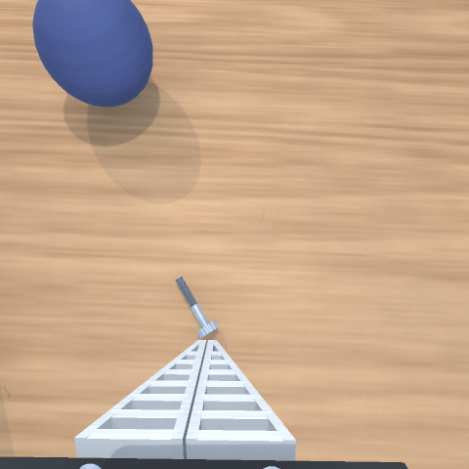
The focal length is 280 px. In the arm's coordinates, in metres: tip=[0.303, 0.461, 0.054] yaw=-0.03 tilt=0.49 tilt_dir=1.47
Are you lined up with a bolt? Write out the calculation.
Bolt: pixel (196, 309)
Spot straight below the gripper: (209, 342)
Gap right in the image ≈ -0.005 m
Gap up in the image ≈ 0.015 m
Image right, in the arm's axes = (cos(yaw), sin(yaw)) = (cos(-0.03), sin(-0.03)) = (1.000, -0.030)
Image up, in the arm's axes = (-sin(yaw), cos(yaw)) = (0.030, 1.000)
Move = gap right × image right + gap up × image up = -0.005 × (1.000, -0.030) + 0.015 × (0.030, 1.000) = (-0.005, 0.015) m
Goal = tip + move = (0.303, 0.461) + (-0.005, 0.015) = (0.298, 0.476) m
Length of the move = √((-0.005)² + 0.015²) = 0.016 m
Lined up (within 0.02 m)? 0.016 < 0.02, so yes
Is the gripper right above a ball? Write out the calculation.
Ball: pixel (94, 48)
Spot straight below the gripper: (209, 342)
Gap right in the image ≈ -0.052 m
Gap up in the image ≈ 0.127 m
Image right, in the arm's axes = (cos(yaw), sin(yaw)) = (cos(-0.03), sin(-0.03)) = (1.000, -0.030)
Image up, in the arm's axes = (-sin(yaw), cos(yaw)) = (0.030, 1.000)
Move = gap right × image right + gap up × image up = -0.052 × (1.000, -0.030) + 0.127 × (0.030, 1.000) = (-0.048, 0.129) m
Goal = tip + move = (0.303, 0.461) + (-0.048, 0.129) = (0.255, 0.590) m
Length of the move = √((-0.048)² + 0.129²) = 0.138 m
Lined up (within 0.02 m)? 0.138 ≥ 0.02, so no
